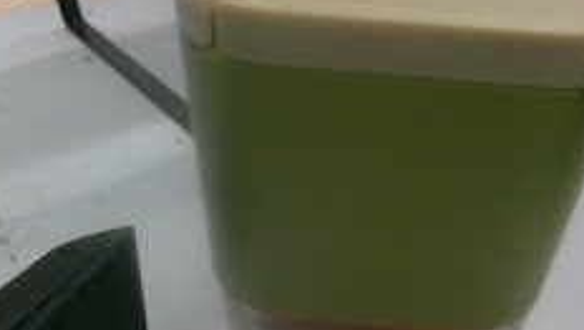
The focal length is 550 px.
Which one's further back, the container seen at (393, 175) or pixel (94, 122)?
Pixel (94, 122)
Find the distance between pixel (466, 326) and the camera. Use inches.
3.4 inches
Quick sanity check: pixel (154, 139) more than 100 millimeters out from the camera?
Yes
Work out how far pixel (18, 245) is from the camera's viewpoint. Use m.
0.209 meters
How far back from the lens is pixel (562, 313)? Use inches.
7.0 inches
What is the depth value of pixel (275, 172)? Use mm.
74 millimeters
